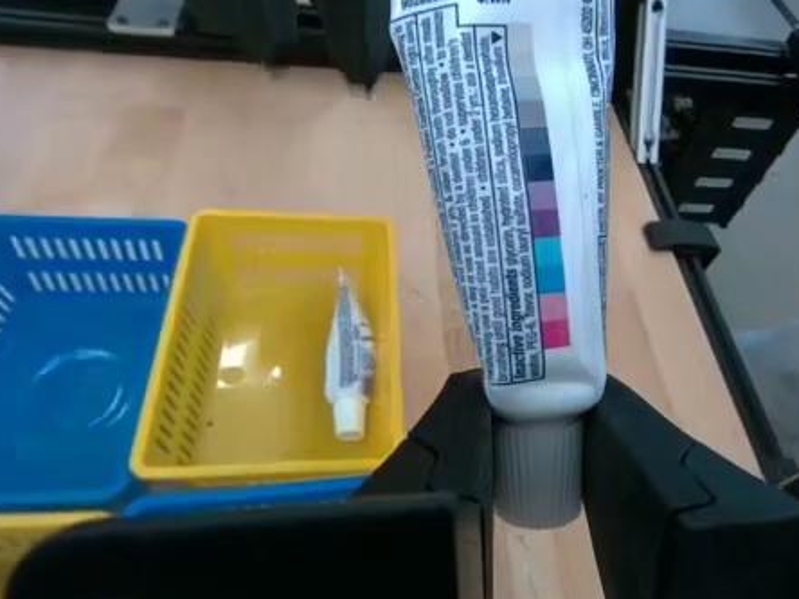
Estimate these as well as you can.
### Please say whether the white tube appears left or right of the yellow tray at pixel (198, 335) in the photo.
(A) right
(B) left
A

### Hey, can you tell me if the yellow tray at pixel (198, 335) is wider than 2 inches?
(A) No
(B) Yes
B

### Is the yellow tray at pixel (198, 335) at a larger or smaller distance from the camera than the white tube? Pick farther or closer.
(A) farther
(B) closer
A

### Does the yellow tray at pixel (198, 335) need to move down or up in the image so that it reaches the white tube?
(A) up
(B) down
A

